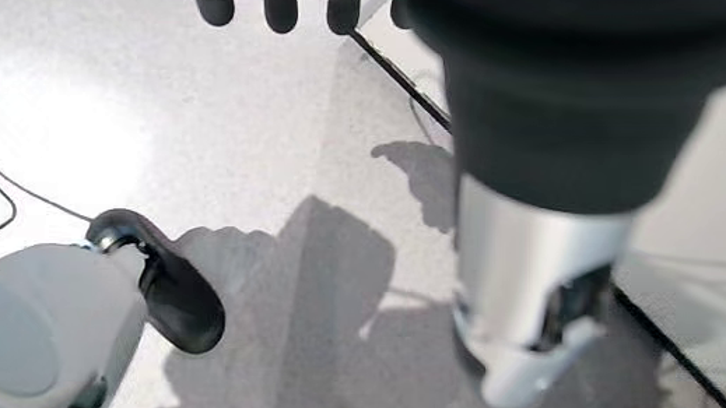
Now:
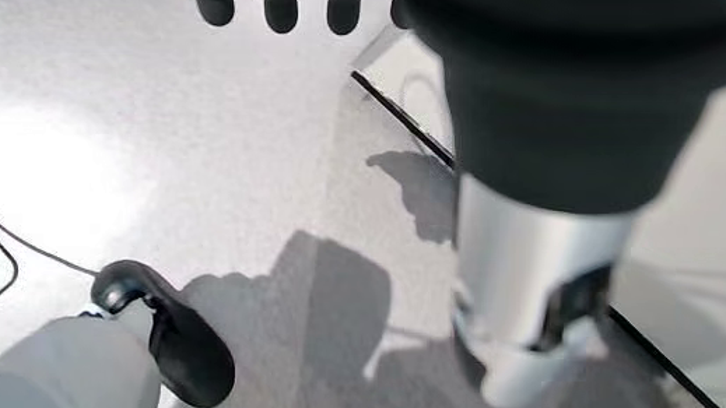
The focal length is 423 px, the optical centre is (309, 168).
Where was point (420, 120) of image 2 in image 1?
[418, 82]
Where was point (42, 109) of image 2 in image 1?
[38, 58]
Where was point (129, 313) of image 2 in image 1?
[121, 255]
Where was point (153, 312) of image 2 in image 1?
[145, 257]
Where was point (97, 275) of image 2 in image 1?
[92, 221]
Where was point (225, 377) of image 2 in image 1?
[216, 325]
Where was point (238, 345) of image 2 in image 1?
[229, 295]
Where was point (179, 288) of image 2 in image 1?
[173, 238]
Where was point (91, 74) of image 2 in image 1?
[87, 25]
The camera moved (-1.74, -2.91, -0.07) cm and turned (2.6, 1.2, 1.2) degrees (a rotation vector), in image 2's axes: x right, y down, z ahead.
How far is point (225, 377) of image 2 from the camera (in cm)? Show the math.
In image 1: (216, 325)
Lens distortion: small
With the camera's turn undone = (216, 325) rotated by (-2.6, -1.2, -1.2) degrees = (208, 350)
Parallax in y = 350 − 377 = -27 px
Pixels from centre = 350 − 168 = 182 px
Depth = (focal length × move down − pixels from centre × move ahead) / parallax = (423 × (-2.91) − 182 × (-0.07)) / (-27) = (-1230.93 − (-12.74)) / (-27) = -1218.19 / (-27) = 45.1 cm
